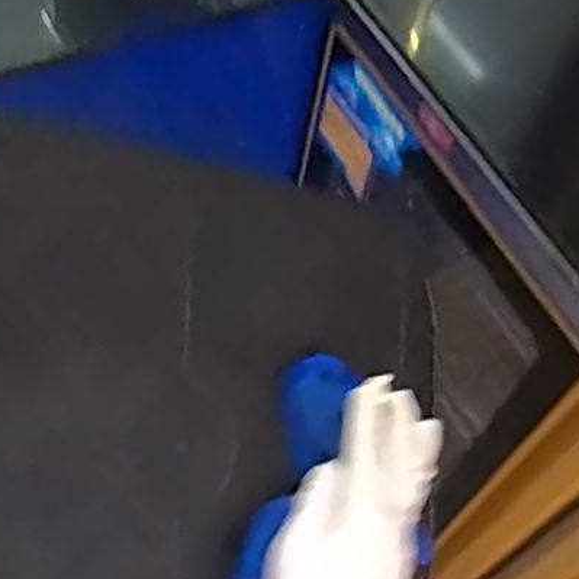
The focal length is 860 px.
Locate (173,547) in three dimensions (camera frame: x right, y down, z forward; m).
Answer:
(-0.058, 0.128, 0.421)

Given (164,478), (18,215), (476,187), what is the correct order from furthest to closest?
(476,187), (164,478), (18,215)

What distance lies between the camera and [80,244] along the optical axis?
15.82 inches

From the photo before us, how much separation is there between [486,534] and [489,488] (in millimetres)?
63

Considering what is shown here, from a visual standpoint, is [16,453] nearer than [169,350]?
Yes

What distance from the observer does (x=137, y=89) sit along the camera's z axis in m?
0.78

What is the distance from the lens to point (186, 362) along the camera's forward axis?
431 mm

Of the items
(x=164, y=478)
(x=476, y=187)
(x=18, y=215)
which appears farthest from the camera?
(x=476, y=187)

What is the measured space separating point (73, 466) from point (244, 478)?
3.78 inches

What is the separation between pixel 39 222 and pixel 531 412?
25.96 inches

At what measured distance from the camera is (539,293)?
821mm

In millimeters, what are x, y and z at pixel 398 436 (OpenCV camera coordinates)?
(61, 83, 489)

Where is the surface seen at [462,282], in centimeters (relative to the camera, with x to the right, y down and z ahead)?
(20.1, -0.8, 102.5)

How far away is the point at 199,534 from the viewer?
43.0 cm

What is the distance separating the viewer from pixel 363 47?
2.921 feet

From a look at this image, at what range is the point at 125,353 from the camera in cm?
41.2

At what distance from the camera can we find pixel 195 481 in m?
0.43

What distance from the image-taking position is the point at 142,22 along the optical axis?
0.80 metres

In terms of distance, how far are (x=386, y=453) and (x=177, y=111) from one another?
0.47 m

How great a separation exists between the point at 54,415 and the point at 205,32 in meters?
0.52

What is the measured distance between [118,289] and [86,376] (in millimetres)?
45

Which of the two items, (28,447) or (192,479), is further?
(192,479)

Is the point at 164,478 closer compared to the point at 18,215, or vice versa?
the point at 18,215
